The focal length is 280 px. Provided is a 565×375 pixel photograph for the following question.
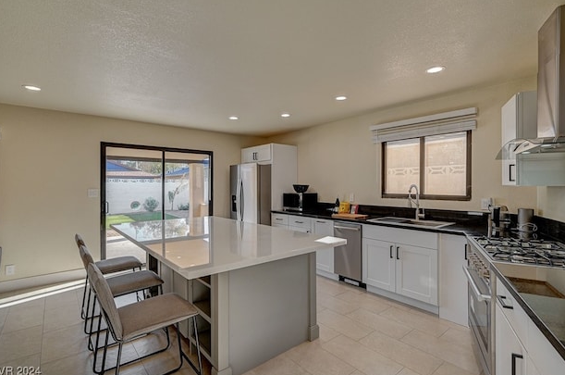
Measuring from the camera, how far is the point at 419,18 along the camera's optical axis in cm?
172

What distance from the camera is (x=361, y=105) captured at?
3.66 metres

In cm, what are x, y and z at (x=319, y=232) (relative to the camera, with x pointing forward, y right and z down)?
(402, 53, 65)

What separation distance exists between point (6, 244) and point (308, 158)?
14.7ft

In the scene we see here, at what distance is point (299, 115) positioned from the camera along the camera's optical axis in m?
4.21

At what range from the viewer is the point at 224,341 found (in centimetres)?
186

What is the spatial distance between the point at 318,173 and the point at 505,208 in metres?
2.71

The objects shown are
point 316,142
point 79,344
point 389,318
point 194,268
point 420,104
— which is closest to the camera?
point 194,268

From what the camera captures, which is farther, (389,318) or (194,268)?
(389,318)

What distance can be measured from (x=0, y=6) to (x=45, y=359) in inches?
95.6

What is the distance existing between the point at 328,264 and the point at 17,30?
3.80 m

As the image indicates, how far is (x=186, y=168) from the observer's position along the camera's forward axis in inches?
204

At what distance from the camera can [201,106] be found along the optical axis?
12.1 ft

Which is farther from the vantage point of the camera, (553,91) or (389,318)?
(389,318)

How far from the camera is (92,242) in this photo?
4.21 metres

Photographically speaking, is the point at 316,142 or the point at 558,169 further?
the point at 316,142

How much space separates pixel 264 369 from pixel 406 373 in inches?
39.6

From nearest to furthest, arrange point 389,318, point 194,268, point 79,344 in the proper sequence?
point 194,268
point 79,344
point 389,318

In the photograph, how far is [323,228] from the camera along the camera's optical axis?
395 centimetres

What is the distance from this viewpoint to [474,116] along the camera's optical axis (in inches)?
120

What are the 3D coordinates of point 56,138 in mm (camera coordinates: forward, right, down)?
(3918, -3143, -685)

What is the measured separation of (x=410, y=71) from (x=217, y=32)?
1.74m

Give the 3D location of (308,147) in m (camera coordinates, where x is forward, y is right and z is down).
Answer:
(5.13, 0.48, -0.73)
